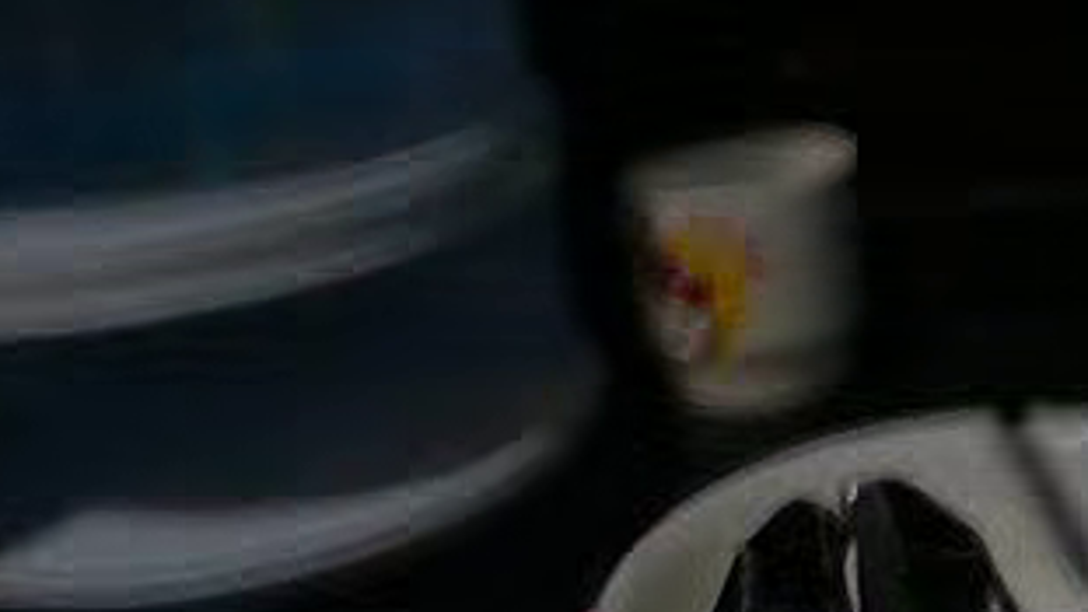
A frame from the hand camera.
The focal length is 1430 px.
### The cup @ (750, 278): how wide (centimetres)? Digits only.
7.4

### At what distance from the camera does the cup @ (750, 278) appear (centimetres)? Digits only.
48.1

